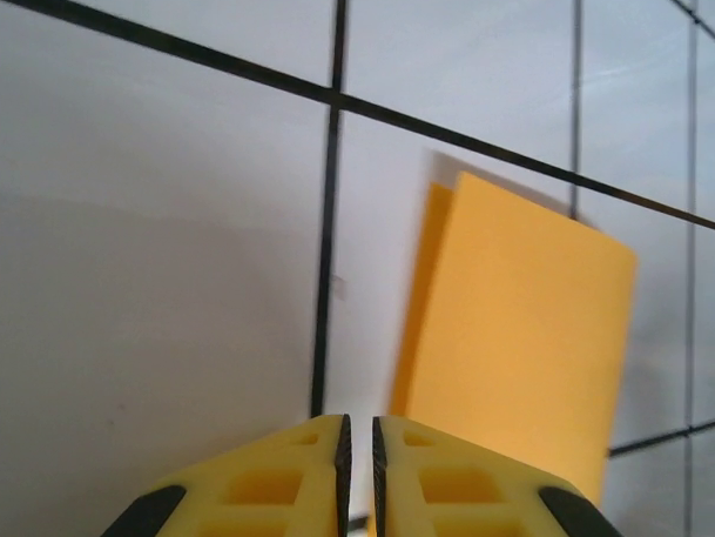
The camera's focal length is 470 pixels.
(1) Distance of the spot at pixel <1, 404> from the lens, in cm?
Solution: 7.3
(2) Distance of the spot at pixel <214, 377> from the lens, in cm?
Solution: 9.2
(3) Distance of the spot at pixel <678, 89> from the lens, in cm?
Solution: 21.5
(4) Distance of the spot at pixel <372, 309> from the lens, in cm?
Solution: 11.4
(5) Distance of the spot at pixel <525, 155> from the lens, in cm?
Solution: 14.9
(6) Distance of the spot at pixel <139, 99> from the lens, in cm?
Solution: 8.5
